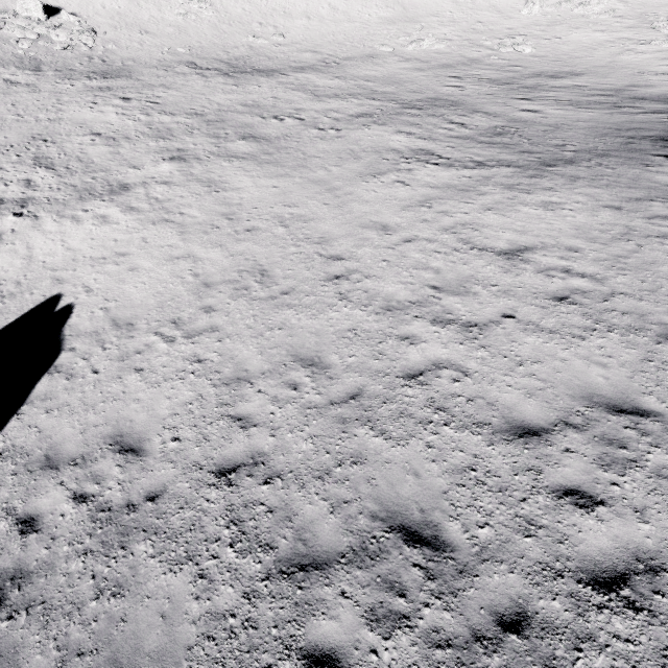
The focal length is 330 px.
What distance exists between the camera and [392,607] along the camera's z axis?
14.7 ft

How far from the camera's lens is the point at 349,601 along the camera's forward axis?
460cm

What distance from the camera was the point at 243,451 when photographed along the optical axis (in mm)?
6582

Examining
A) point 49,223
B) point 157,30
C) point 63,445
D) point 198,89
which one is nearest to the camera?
point 63,445

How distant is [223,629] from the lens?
15.1 ft

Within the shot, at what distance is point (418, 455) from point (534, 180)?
1163 centimetres

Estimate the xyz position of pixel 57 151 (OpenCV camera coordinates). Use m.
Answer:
(-14.08, -9.29, 17.03)

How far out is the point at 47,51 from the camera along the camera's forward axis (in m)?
28.1

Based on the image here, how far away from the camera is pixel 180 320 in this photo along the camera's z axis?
953 centimetres

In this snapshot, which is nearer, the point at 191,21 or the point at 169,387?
the point at 169,387

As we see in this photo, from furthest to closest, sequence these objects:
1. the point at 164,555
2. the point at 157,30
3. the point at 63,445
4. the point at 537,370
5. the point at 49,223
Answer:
the point at 157,30
the point at 49,223
the point at 63,445
the point at 537,370
the point at 164,555

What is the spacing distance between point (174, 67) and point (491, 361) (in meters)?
35.0

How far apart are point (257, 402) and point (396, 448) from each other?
3.15 m

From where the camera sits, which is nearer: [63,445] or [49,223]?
[63,445]

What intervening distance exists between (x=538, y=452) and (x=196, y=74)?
33984 mm

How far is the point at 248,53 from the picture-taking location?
3106cm

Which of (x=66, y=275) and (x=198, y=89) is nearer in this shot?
(x=66, y=275)

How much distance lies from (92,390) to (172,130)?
16.6 metres

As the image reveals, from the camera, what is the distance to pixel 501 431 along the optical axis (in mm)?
5977

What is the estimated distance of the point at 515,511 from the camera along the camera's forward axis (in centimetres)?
505

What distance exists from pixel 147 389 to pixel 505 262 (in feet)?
32.4

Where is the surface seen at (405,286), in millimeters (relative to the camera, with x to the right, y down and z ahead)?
(1972, -1310, 9211)

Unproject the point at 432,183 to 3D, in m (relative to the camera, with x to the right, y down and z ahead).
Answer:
(3.88, -5.94, 13.15)
